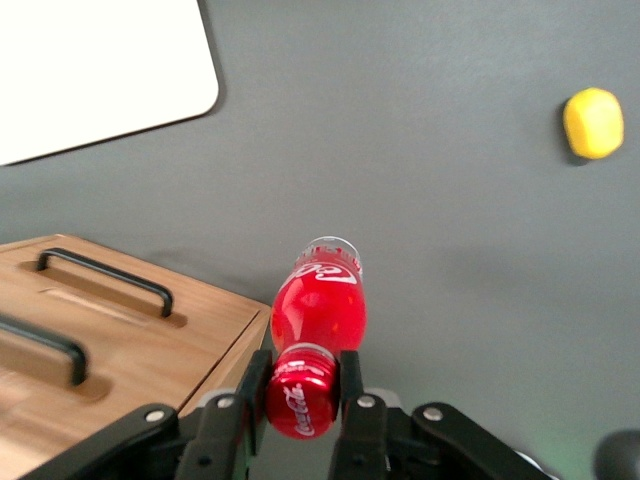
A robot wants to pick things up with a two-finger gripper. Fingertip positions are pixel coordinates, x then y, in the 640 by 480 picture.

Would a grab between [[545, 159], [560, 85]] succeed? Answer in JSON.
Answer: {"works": false, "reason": "misses"}

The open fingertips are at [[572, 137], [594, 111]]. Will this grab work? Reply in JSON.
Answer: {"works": false, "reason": "too_narrow"}

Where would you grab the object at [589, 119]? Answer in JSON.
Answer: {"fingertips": [[579, 87], [594, 160]]}

